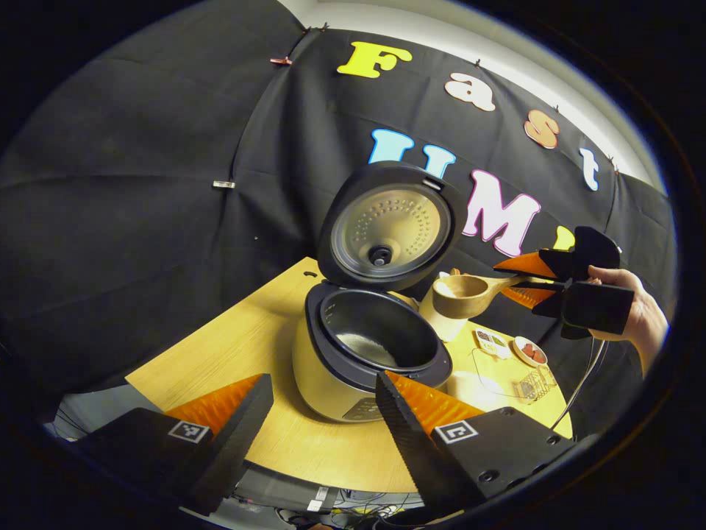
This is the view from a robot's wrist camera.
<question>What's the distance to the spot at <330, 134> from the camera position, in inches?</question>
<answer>31.2</answer>
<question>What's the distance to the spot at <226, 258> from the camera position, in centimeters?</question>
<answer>89.3</answer>
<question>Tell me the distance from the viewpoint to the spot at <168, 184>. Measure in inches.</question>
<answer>20.7</answer>
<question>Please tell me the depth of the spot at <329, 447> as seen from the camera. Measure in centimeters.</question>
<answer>24.2</answer>
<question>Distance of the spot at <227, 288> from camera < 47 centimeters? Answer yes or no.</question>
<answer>no</answer>
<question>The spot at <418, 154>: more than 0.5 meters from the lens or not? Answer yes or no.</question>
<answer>yes</answer>
